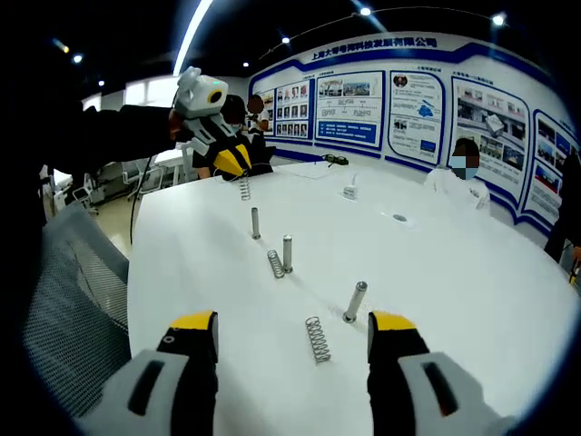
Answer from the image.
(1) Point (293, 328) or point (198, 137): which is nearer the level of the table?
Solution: Point (293, 328).
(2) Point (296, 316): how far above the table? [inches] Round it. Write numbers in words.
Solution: Zero inches.
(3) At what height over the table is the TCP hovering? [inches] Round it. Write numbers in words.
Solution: Three inches.
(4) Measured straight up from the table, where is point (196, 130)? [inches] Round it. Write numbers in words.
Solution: Eight inches.
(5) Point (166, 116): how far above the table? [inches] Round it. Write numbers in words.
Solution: Nine inches.
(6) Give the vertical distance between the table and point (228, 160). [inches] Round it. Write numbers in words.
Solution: Six inches.
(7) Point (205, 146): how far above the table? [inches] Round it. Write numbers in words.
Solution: Seven inches.
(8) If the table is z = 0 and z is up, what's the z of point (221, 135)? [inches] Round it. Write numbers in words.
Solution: Seven inches.
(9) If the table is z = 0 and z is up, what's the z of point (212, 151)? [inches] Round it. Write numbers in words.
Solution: Six inches.
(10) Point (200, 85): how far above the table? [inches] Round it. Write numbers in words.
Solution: Eleven inches.
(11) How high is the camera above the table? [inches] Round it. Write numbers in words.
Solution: Seven inches.
